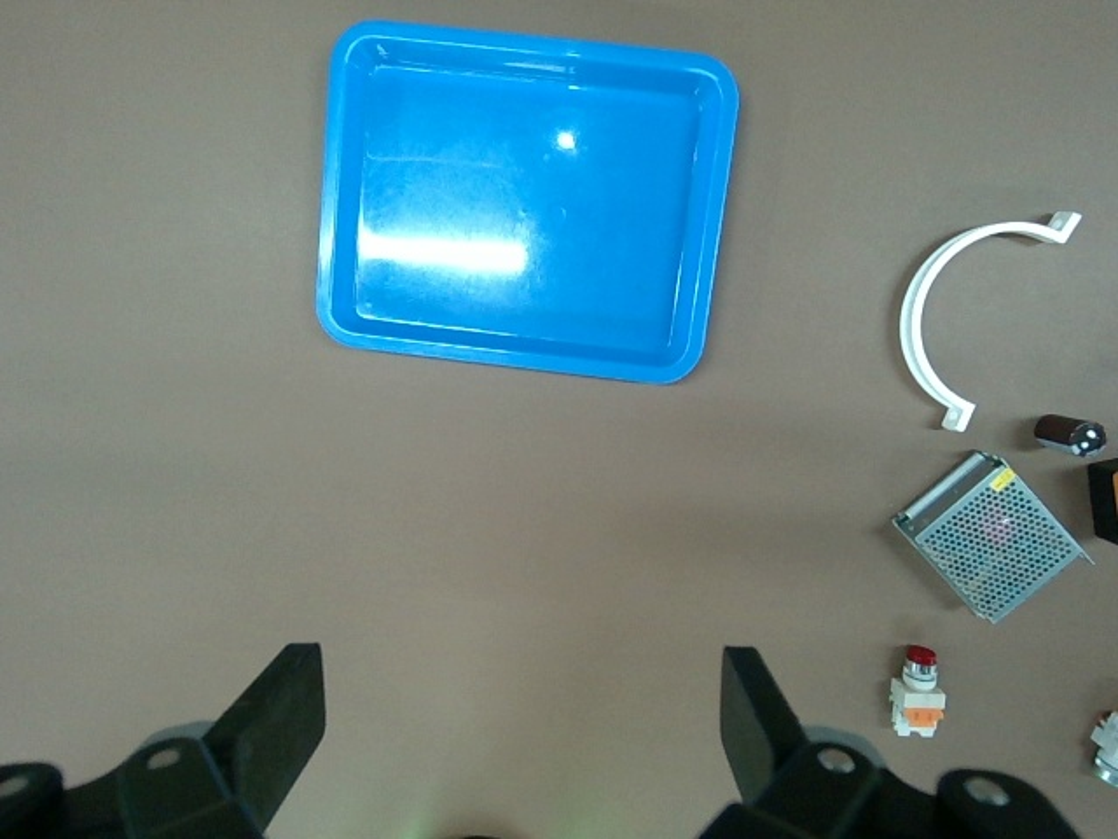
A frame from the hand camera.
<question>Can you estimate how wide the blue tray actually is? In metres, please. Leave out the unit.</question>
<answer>0.334</answer>
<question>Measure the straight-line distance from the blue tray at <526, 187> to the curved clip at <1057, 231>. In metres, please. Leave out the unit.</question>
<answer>0.442</answer>
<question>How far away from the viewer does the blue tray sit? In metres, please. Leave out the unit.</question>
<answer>0.581</answer>
